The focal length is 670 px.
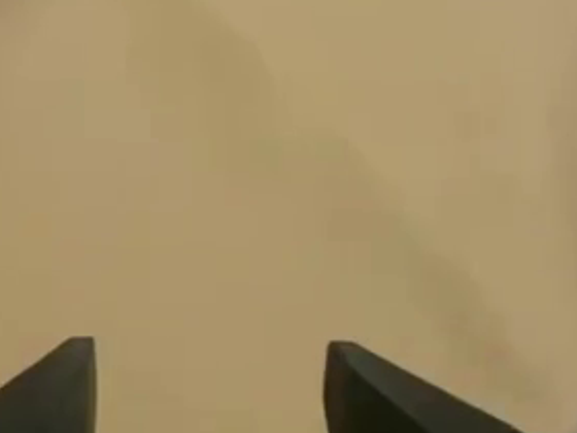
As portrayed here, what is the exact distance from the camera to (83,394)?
85 mm

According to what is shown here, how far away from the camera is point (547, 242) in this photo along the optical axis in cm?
28.4

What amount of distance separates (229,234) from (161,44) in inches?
3.43

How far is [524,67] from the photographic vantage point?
1.019 ft

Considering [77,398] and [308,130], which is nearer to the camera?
[77,398]

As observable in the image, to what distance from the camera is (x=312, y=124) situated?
280mm

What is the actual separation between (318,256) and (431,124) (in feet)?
0.249

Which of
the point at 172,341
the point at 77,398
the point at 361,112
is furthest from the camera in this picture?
the point at 361,112

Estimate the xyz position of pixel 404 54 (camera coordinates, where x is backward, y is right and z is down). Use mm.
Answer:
(-301, 47, -68)

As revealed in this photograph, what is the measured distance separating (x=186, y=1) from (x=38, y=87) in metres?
0.074

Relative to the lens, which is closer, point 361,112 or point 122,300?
point 122,300

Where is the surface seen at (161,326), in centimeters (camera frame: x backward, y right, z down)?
(-24.0, -4.7, 4.0)

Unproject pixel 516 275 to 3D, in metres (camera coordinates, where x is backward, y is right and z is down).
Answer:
(-0.276, 0.084, 0.023)

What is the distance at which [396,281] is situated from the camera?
26.5cm

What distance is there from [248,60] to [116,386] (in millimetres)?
143

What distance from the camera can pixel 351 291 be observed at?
0.260m

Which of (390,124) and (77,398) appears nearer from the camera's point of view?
(77,398)

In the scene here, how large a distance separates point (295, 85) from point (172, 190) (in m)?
0.070

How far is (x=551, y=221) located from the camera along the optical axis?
0.287m

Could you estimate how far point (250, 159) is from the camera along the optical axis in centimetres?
26.9

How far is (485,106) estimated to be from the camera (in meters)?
0.300

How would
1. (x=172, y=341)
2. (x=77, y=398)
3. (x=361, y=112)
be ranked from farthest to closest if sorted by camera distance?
(x=361, y=112) > (x=172, y=341) > (x=77, y=398)
